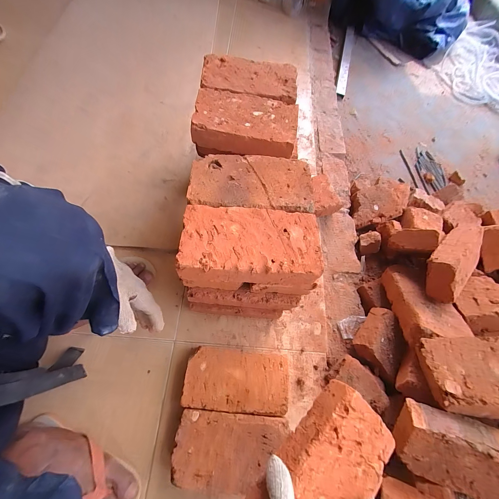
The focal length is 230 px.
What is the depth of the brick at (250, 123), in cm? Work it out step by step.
Edge pixels: (191, 119), (296, 134)
Real span ≈ 20.4 cm
Span in pixels = √((296 − 191)² + (134 − 119)²) = 106 px
Distance = focal length × real span / span in pixels = 230 × 20.4 / 106 = 44.3 cm
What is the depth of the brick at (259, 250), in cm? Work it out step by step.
Edge pixels: (178, 246), (323, 255)
Real span ≈ 22.1 cm
Span in pixels = √((323 − 178)² + (255 − 246)²) = 145 px
Distance = focal length × real span / span in pixels = 230 × 22.1 / 145 = 35.1 cm
